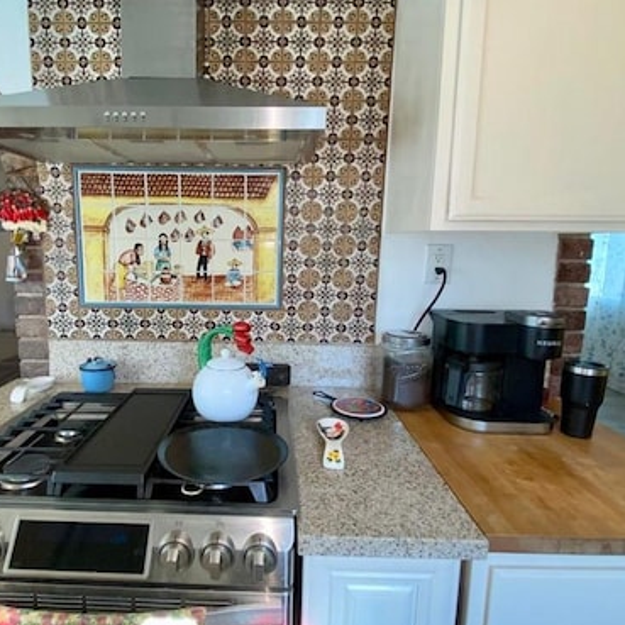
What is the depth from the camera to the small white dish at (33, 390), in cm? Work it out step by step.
Edge pixels: (9, 402), (53, 376)
Actual span across the line of sight ≈ 17.2 cm
Span in pixels = √((53 - 9)² + (402 - 376)²) = 51 px
Focal length ≈ 450 px
Distance from the camera = focal length × actual span / span in pixels = 450 × 17.2 / 51 = 151.8 cm
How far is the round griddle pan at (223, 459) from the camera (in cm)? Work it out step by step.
Edge pixels: (157, 455), (287, 455)
Actual span across the line of sight ≈ 30.8 cm
Span in pixels = 287 - 157 = 130 px
Distance from the camera = focal length × actual span / span in pixels = 450 × 30.8 / 130 = 106.6 cm
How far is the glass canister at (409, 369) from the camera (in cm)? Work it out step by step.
Edge pixels: (406, 330), (406, 409)
Actual span across the line of sight ≈ 25.2 cm
Span in pixels = 409 - 330 = 79 px
Distance from the camera = focal length × actual span / span in pixels = 450 × 25.2 / 79 = 143.5 cm
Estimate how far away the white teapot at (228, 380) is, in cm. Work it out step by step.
Edge pixels: (227, 347), (227, 422)
Actual span across the line of sight ≈ 19.8 cm
Span in pixels = 422 - 347 = 75 px
Distance from the camera = focal length × actual span / span in pixels = 450 × 19.8 / 75 = 118.8 cm
